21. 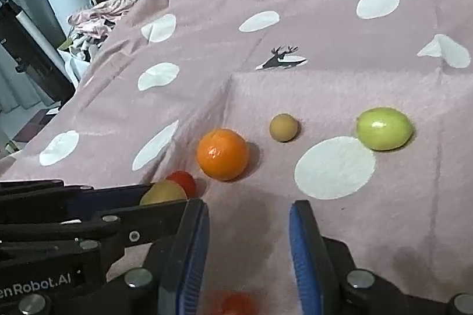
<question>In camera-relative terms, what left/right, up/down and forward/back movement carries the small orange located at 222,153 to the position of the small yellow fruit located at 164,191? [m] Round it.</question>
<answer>0.02 m to the left, 0.01 m down, 0.12 m back</answer>
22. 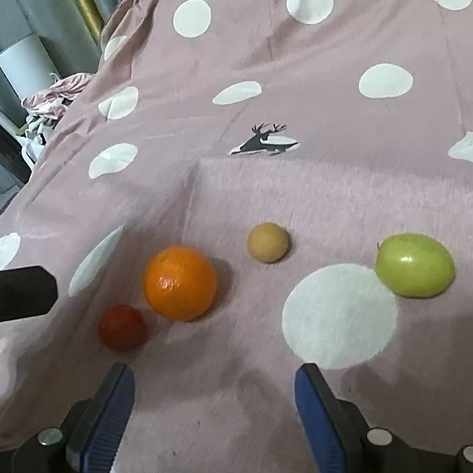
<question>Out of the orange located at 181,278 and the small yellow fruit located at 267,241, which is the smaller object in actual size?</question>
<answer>The small yellow fruit</answer>
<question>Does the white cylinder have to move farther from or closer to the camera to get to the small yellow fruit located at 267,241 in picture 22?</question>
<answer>Closer</answer>
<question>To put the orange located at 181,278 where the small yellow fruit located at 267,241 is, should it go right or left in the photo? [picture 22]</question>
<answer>Right</answer>
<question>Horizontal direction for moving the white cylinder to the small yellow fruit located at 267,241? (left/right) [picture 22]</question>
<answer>Right</answer>
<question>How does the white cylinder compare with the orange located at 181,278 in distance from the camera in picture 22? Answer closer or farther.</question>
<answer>Farther</answer>
